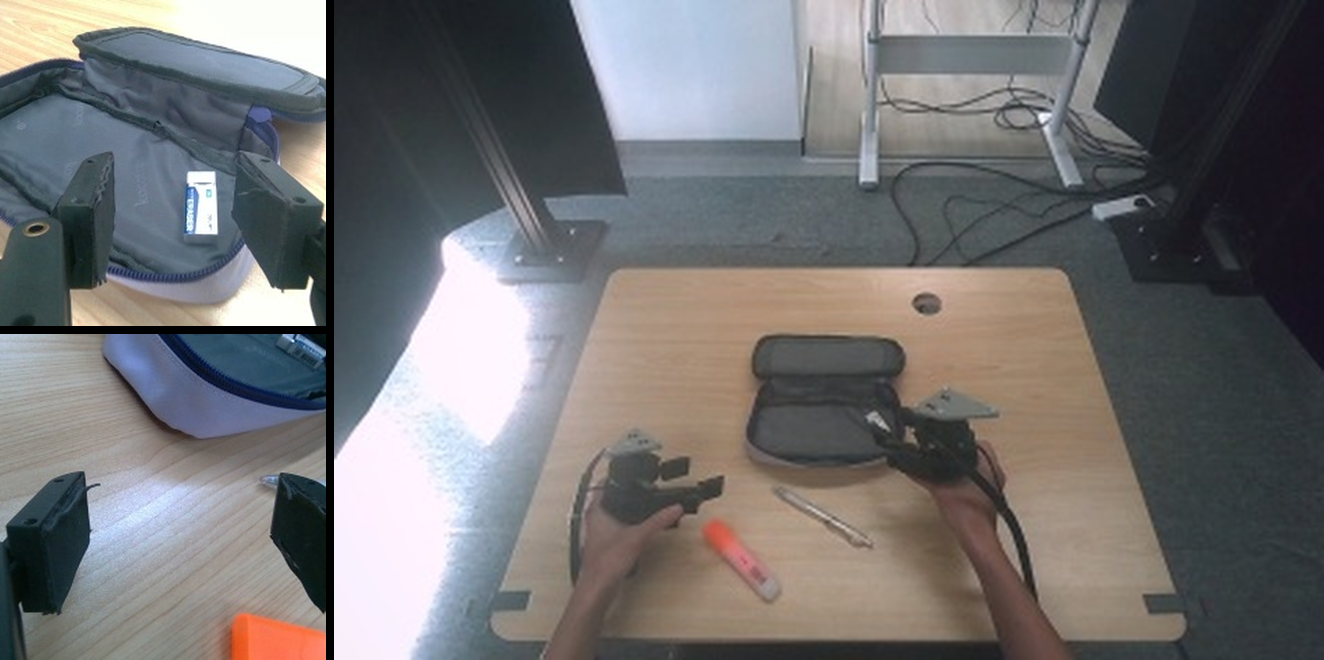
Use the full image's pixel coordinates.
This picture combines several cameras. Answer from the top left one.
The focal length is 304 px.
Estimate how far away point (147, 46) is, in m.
0.276
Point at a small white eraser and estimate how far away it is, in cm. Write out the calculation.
Location: (201, 202)
Endpoints: (186, 203), (216, 203)
Size in the image = 216 - 186 = 30 px
Actual size ≈ 1.7 cm
Distance = focal length * actual size / size in the image = 304 * 1.7 / 30 = 17.2 cm
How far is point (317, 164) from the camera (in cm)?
20.2
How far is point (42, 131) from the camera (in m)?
0.234
